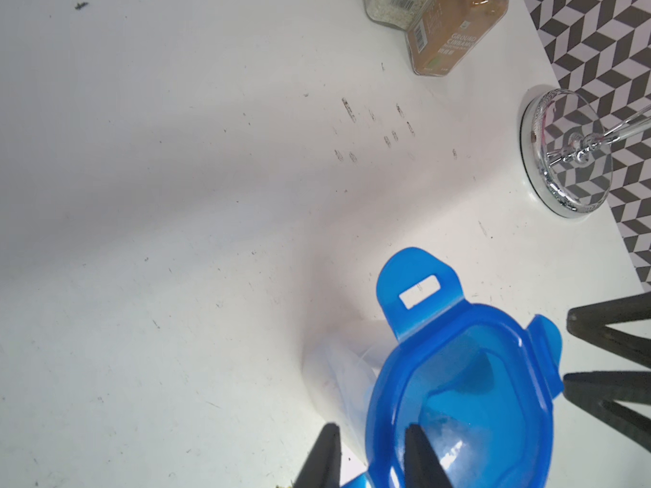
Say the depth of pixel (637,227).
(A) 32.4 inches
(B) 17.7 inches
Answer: B
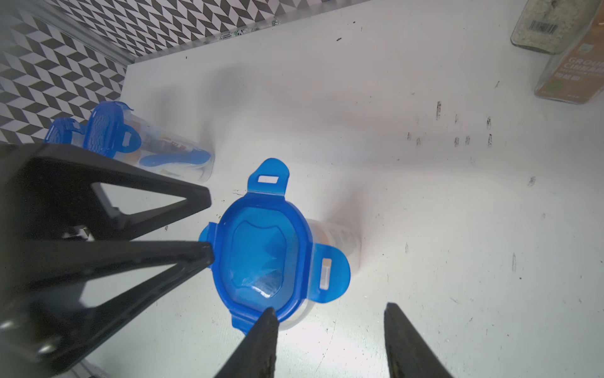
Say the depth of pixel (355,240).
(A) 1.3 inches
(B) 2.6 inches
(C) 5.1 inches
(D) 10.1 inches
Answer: D
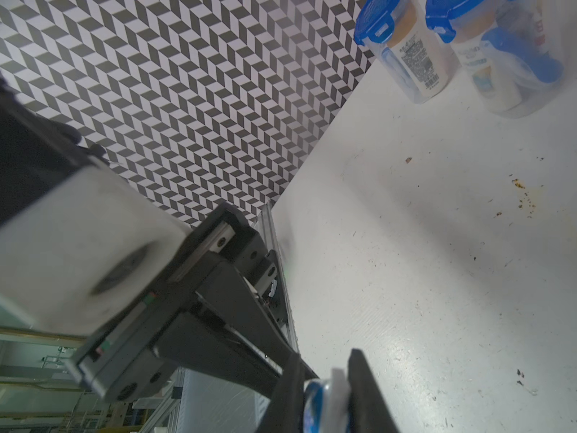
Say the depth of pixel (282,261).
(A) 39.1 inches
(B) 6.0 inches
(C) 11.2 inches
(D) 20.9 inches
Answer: D
